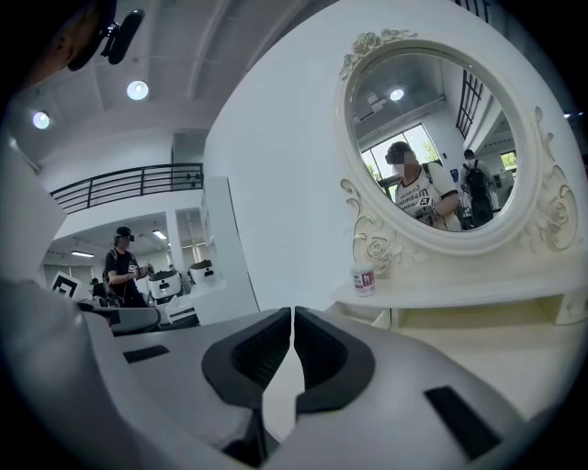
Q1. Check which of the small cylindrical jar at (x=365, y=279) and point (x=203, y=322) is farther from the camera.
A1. point (x=203, y=322)

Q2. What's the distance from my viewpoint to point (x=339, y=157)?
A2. Close to 16.5 in.

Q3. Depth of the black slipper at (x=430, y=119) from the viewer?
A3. I don't see any black slipper in this image.

